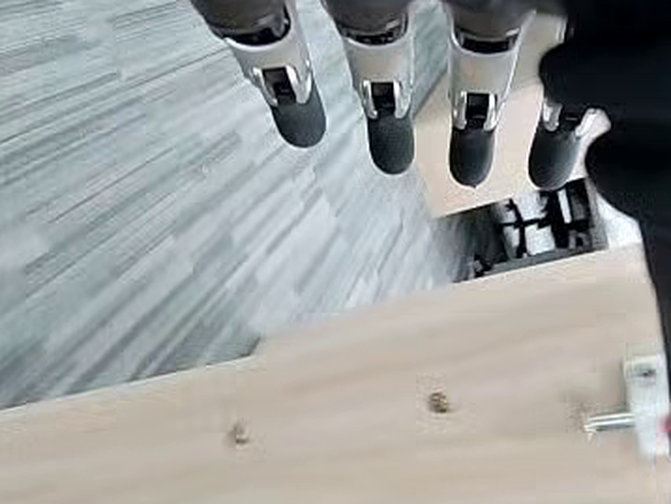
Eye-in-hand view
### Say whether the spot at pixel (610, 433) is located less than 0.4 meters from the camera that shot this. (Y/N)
Y

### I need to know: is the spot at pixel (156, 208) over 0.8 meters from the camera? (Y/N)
Y

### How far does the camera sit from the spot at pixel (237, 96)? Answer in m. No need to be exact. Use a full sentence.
From where the picture was taken, the spot at pixel (237, 96) is about 1.36 meters away.

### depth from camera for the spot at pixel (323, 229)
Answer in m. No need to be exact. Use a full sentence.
The image puts the spot at pixel (323, 229) at a depth of 1.52 meters.

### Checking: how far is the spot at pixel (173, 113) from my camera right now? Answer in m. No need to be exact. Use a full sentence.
The spot at pixel (173, 113) is at a depth of 1.18 meters.

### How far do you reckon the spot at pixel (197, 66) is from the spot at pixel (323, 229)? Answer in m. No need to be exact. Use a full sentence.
As the crow flies, the spot at pixel (197, 66) to the spot at pixel (323, 229) is 0.46 meters.

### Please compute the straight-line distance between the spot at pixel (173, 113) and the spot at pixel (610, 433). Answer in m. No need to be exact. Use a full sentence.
A straight line from the spot at pixel (173, 113) to the spot at pixel (610, 433) would be 1.12 meters long.

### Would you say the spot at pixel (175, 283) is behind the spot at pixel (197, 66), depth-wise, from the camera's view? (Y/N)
N

